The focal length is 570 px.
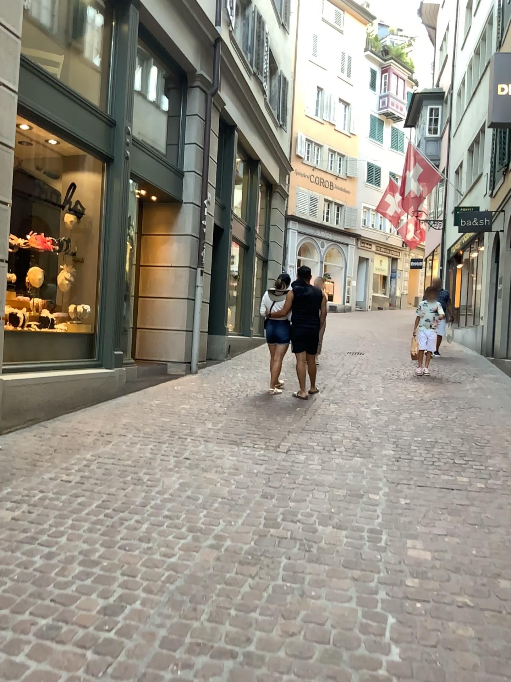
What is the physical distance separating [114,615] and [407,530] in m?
1.65

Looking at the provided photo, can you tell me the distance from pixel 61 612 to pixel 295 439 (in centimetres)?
284

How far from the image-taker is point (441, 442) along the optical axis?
4.94 metres

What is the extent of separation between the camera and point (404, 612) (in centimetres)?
233

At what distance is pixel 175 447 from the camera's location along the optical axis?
4.45 meters

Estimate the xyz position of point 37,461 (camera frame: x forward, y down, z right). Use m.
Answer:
(4.03, 0.91, -1.55)

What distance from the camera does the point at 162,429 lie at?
4.95 meters

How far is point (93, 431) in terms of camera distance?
4.78 m

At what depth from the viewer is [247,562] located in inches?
107

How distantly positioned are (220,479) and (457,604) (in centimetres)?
180

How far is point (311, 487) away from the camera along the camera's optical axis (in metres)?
3.73

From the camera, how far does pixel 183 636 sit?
6.98ft

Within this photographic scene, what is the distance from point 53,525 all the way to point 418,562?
1889mm

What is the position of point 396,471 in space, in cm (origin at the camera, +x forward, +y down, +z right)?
(411, 100, 103)

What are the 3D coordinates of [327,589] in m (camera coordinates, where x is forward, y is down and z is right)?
(2.49, 1.12, 0.32)

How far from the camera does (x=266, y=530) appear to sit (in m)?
3.08
